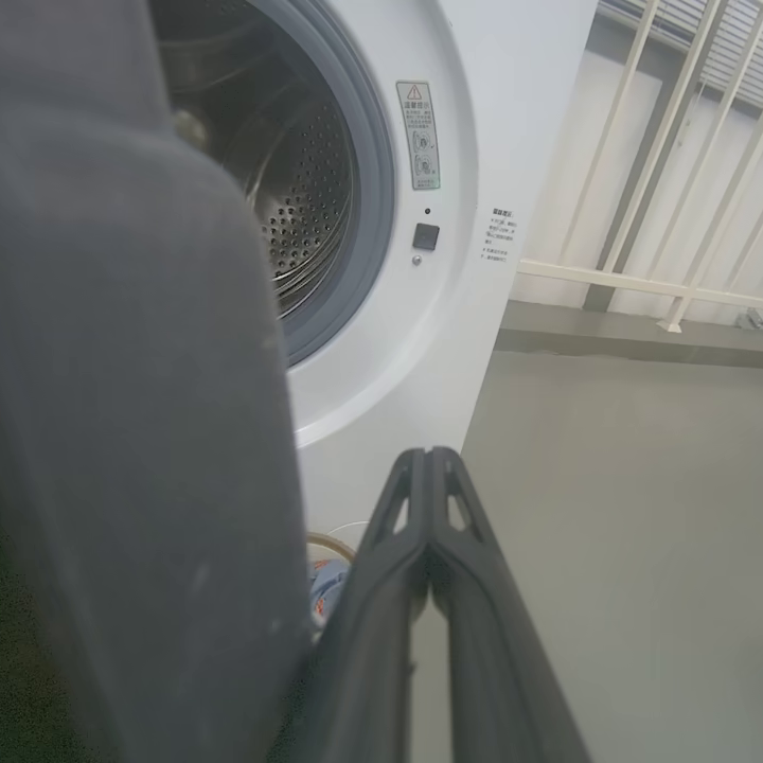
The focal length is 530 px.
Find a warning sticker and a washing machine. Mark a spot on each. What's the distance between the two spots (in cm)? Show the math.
Warning sticker: at (415, 99), depth ≈ 39.8 cm
Washing machine: at (373, 107), depth ≈ 39.0 cm
Gap across the image ≈ 3.3 cm
Depth gap = 39.8 − 39.0 = 0.8 cm
Straight-line distance = √(gap across the image² + depth gap²) = √(3.3² + 0.8²) = 3.4 cm
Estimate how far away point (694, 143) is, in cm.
143.6
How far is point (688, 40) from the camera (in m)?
1.234
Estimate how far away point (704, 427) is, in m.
1.312
